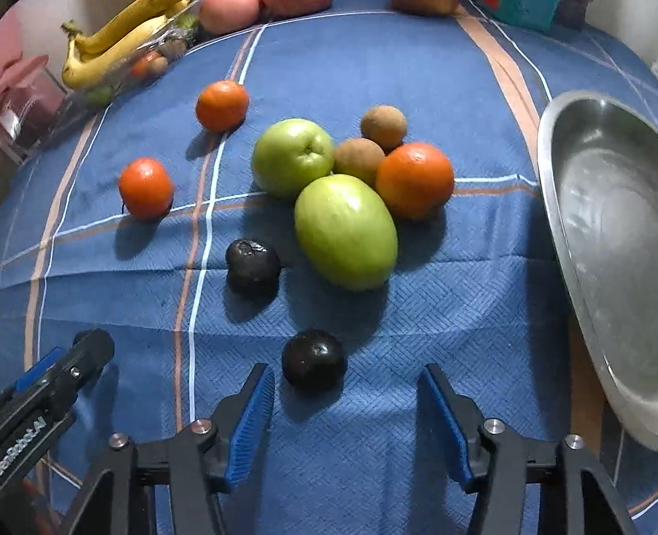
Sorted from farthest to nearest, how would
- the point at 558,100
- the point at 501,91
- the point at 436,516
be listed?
the point at 501,91 → the point at 558,100 → the point at 436,516

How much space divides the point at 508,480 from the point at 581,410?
0.102m

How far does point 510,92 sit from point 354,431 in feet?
0.769

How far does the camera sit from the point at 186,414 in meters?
0.128

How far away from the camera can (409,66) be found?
17.4 centimetres

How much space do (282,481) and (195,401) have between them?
0.196 feet

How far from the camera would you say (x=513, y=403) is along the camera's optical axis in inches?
4.13

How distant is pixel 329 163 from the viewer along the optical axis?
0.408 ft

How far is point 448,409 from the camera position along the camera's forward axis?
0.261 feet

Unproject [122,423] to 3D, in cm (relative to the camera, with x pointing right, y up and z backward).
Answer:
(-13.2, -9.3, -13.1)

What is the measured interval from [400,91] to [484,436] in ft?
0.638

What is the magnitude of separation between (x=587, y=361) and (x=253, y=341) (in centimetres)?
17.2

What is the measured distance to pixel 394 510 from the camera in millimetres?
98

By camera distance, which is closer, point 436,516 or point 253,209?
point 436,516

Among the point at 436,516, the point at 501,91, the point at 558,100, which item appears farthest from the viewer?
the point at 501,91

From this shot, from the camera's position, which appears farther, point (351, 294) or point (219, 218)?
point (219, 218)

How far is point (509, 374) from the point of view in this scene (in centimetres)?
11.0

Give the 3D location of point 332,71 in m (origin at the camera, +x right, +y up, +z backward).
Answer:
(0.001, 0.146, -0.184)

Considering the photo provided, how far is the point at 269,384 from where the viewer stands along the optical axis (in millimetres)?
111

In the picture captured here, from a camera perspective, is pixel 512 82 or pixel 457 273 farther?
pixel 512 82

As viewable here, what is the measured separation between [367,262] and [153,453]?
9.9cm

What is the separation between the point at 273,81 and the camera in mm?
191

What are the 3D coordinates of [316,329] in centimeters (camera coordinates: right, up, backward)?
(-0.6, -2.8, -13.1)
